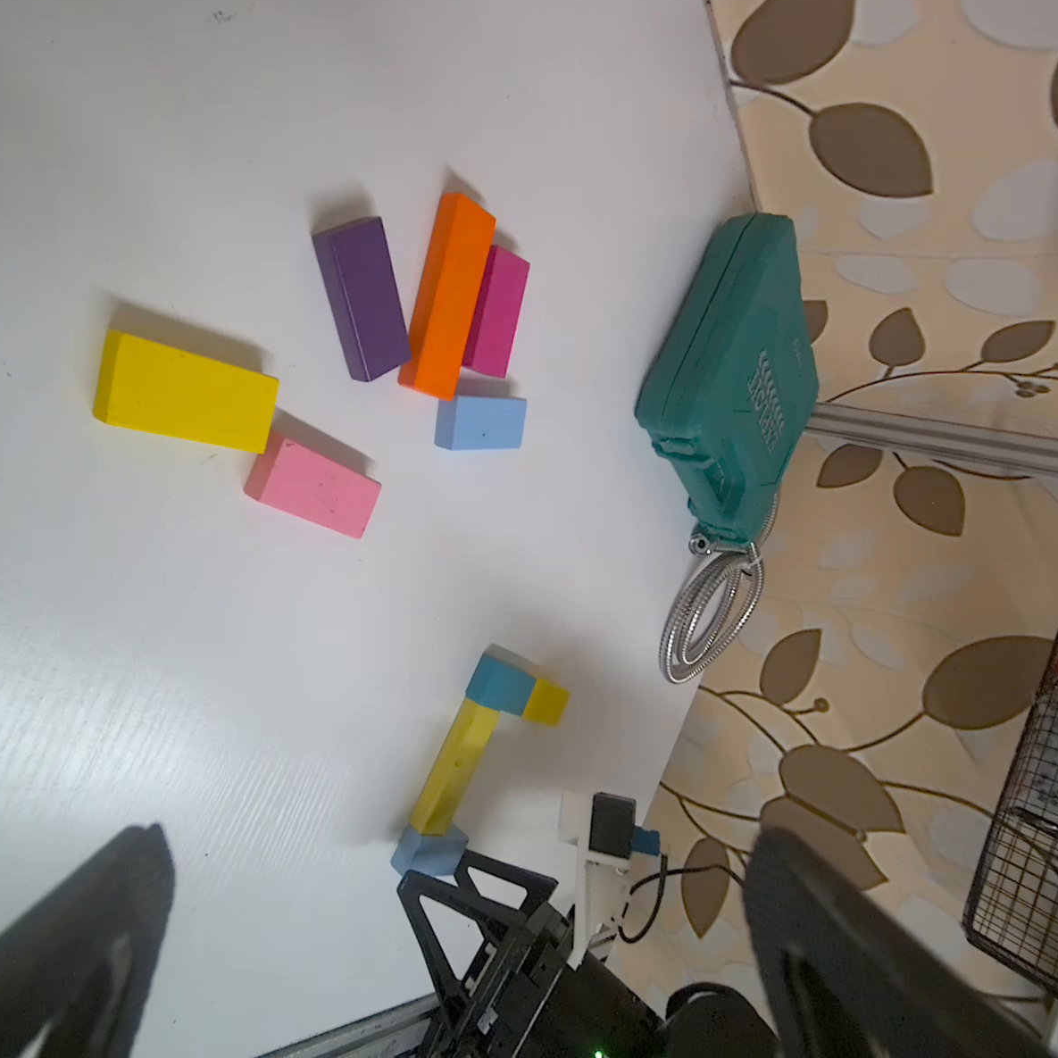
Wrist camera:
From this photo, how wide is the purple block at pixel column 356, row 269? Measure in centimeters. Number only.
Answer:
3.0
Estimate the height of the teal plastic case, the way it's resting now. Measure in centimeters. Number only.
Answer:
5.4
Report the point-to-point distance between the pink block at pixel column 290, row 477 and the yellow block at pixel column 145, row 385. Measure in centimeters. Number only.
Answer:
6.8
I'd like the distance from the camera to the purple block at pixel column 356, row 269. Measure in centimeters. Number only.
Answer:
25.5
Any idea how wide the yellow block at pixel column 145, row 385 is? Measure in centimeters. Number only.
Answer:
2.8
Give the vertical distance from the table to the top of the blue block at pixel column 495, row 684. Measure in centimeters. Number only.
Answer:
1.5
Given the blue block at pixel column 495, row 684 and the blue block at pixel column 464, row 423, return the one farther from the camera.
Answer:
blue block at pixel column 495, row 684
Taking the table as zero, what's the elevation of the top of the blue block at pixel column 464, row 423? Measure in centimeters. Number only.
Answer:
1.5
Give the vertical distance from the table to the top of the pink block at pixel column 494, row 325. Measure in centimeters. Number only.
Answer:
1.5
